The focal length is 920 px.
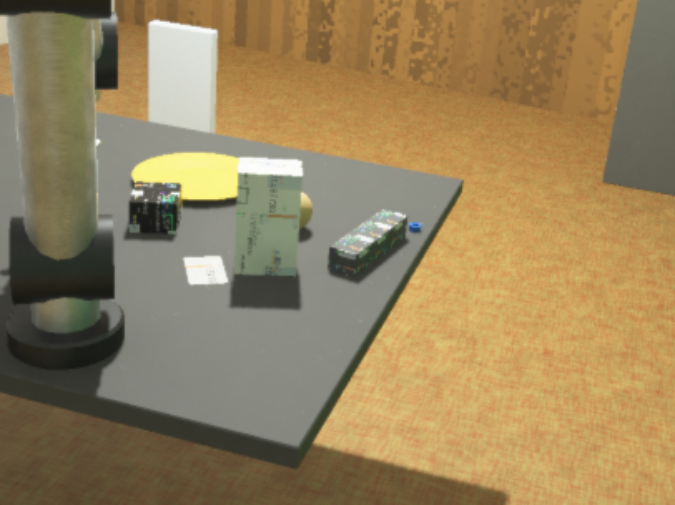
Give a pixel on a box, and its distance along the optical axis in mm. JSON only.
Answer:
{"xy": [268, 216], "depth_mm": 1319}

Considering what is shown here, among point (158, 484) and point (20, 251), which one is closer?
point (20, 251)

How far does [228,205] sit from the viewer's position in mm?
1588

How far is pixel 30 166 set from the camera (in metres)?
0.986

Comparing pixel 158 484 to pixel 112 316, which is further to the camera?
pixel 158 484

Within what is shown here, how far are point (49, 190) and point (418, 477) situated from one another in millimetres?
1170

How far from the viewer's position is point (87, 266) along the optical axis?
1.073m

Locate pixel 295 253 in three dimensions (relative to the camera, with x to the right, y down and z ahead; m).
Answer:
(-0.061, 0.001, 1.347)

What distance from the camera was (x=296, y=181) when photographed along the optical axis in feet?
4.260

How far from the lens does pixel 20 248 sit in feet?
3.467

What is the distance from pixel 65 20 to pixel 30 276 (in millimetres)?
319

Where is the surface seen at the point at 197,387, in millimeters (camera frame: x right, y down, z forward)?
(-163, 157, 1090)

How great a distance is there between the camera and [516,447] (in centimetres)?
203.8

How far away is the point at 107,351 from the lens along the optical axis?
112.6 cm

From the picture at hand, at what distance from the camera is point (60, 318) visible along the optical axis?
1105mm

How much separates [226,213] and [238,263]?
226 mm

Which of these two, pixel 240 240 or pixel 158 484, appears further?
pixel 158 484

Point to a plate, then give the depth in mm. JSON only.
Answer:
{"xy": [193, 173], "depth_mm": 1699}

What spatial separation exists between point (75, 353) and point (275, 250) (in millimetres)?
346

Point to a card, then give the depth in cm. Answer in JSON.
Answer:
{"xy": [205, 271], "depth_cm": 135.6}
